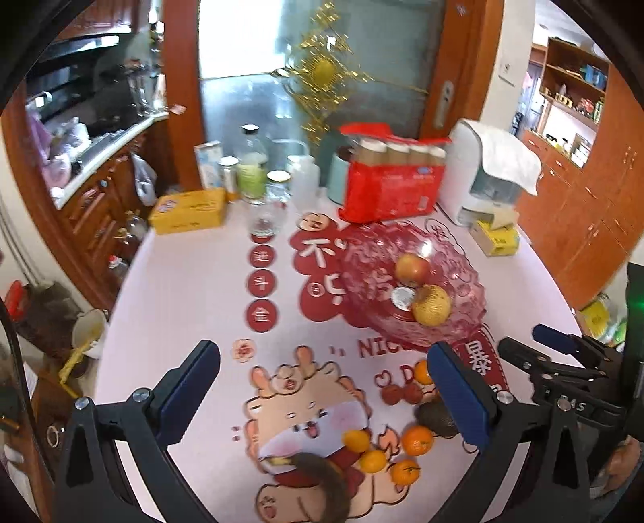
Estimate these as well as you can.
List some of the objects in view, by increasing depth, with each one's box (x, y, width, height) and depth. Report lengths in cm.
1. orange tangerine: [389, 460, 32, 26]; 22.1 cm
2. orange tangerine: [401, 425, 33, 32]; 24.8 cm
3. orange tangerine: [413, 359, 20, 26]; 32.3 cm
4. yellow pear: [411, 285, 41, 42]; 36.2 cm
5. red apple: [395, 253, 36, 35]; 42.0 cm
6. pink glass fruit bowl: [341, 222, 145, 128]; 46.7 cm
7. yellow box: [149, 187, 78, 48]; 48.9 cm
8. red tissue roll package: [339, 124, 111, 99]; 49.6 cm
9. glass bottle: [236, 124, 32, 75]; 50.7 cm
10. glass jar: [244, 171, 46, 67]; 51.5 cm
11. yellow box: [470, 220, 50, 37]; 52.8 cm

